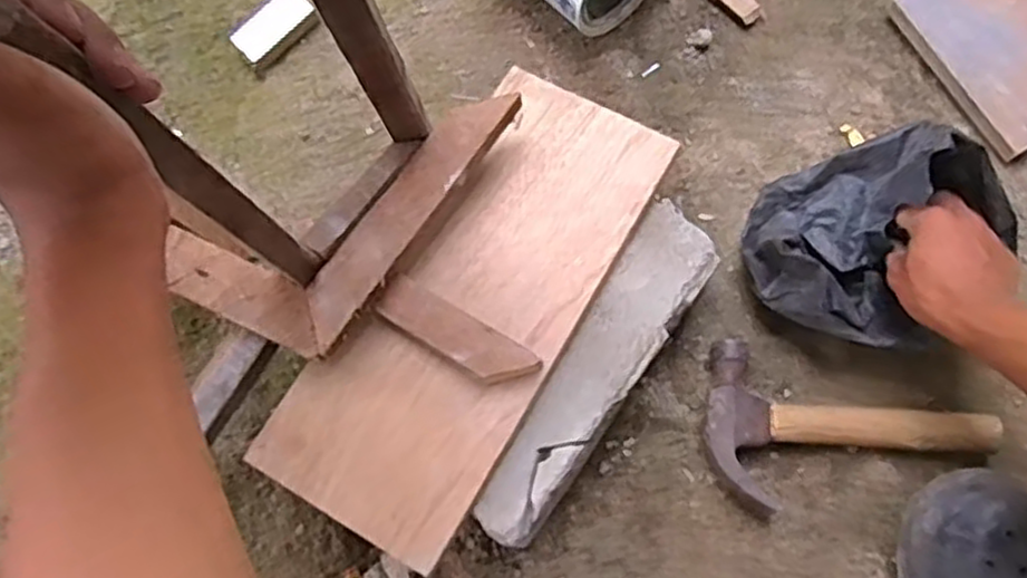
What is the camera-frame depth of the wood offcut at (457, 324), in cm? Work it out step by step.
Edges: (385, 285), (531, 373)
Physical size across the line of sight ≈ 11.4 cm
Size in pixels = √((531 - 385)² + (373 - 285)²) = 170 px
Focal length ≈ 800 px
Depth = focal length × physical size / size in pixels = 800 × 11.4 / 170 = 53.6 cm
